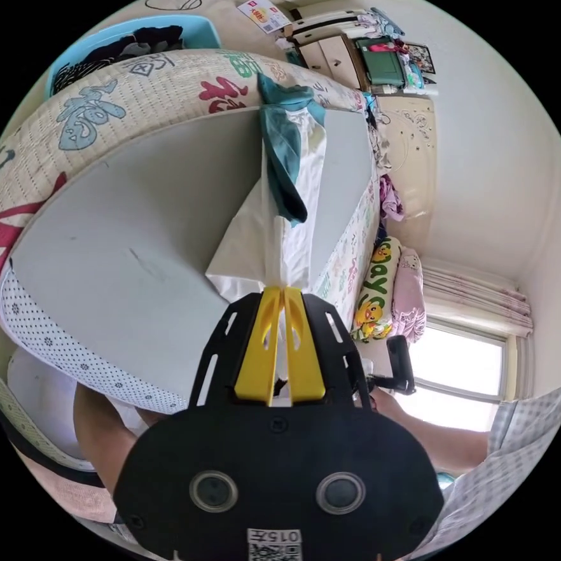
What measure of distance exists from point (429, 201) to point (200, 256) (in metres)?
2.418

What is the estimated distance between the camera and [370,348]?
63.48 inches

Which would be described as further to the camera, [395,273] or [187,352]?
[395,273]

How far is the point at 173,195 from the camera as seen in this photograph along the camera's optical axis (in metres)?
0.165

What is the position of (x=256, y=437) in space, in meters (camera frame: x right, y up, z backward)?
(-0.007, -0.047, -0.041)

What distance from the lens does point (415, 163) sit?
1.280 meters

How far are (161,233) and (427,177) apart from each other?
2.323 metres

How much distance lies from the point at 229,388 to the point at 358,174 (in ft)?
3.396

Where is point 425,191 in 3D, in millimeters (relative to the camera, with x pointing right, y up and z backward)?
(1621, 1012, -1456)

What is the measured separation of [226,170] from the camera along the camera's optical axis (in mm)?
212

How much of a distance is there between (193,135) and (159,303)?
205mm

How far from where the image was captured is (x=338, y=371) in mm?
66

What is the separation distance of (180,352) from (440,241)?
2.871 meters

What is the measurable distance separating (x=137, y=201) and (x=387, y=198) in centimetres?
203.2

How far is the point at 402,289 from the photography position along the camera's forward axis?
1.231 meters

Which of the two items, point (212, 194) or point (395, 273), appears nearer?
point (212, 194)

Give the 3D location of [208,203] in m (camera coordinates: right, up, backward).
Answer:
(-0.091, 0.098, -0.204)

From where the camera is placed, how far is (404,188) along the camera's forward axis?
153.8 centimetres

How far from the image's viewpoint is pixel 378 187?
1.410 metres

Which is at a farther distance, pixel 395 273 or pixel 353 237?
pixel 395 273

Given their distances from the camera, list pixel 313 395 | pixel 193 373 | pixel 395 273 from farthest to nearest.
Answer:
pixel 395 273 > pixel 193 373 > pixel 313 395

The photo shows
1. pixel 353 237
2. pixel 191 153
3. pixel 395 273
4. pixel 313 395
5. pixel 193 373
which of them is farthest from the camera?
pixel 395 273

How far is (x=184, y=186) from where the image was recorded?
0.173 m
